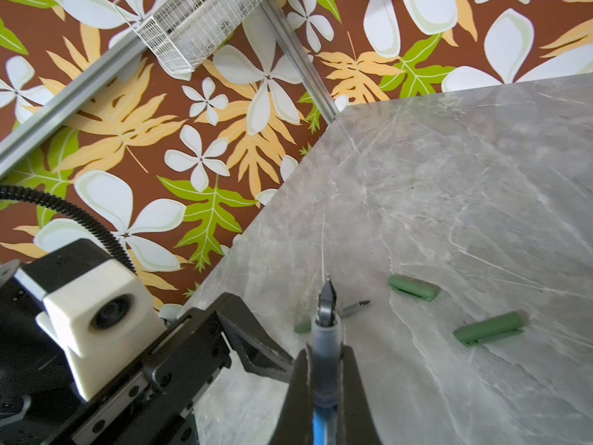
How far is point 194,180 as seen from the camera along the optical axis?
2.122 feet

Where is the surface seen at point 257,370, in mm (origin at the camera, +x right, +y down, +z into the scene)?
(-30, 111, 204)

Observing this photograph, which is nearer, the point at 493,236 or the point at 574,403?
the point at 574,403

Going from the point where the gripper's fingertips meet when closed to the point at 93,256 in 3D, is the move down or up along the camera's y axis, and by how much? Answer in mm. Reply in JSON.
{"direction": "up", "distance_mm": 35}

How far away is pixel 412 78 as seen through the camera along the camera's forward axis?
50.7 cm

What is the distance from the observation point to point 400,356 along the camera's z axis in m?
0.263

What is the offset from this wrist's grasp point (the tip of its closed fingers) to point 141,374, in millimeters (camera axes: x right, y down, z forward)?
(-104, 40, 73)

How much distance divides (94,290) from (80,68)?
573 millimetres

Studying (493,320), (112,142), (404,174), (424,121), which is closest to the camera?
(493,320)

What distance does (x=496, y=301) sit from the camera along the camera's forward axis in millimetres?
233

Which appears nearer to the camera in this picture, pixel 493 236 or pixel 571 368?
pixel 571 368

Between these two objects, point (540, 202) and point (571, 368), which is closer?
point (571, 368)

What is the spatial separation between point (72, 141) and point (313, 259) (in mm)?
512

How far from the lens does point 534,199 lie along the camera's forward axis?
26.0 centimetres

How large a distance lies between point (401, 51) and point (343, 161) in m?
0.230

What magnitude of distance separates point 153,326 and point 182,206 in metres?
0.517

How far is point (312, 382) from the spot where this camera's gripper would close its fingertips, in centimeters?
1.2

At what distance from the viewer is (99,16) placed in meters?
0.499

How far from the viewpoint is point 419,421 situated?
0.223m

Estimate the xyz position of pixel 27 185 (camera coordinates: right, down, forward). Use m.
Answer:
(-0.490, -0.064, 0.506)

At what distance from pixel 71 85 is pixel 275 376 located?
586 mm

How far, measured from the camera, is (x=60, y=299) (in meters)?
0.116

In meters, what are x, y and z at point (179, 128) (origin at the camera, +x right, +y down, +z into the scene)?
(-0.266, -0.205, 0.606)

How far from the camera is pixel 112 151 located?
1.822 feet

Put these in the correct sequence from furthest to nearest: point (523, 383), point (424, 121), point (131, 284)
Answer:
point (424, 121), point (523, 383), point (131, 284)

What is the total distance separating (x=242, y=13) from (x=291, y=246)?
413 mm

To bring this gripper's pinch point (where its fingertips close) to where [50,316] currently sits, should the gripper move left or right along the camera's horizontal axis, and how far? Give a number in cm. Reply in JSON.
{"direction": "left", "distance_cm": 11.4}
